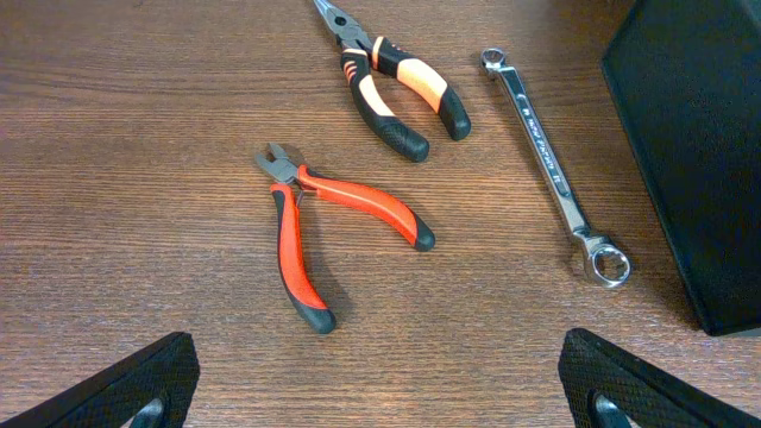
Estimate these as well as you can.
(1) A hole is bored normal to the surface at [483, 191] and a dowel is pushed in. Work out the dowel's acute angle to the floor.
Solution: 90°.
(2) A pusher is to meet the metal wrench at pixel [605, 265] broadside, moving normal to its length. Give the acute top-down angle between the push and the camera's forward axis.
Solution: 75°.
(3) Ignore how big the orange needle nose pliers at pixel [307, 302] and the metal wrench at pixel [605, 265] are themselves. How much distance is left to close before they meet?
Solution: 6.9 cm.
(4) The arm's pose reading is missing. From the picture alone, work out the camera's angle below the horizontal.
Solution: 63°.
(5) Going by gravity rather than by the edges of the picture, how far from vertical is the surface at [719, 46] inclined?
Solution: 1°.
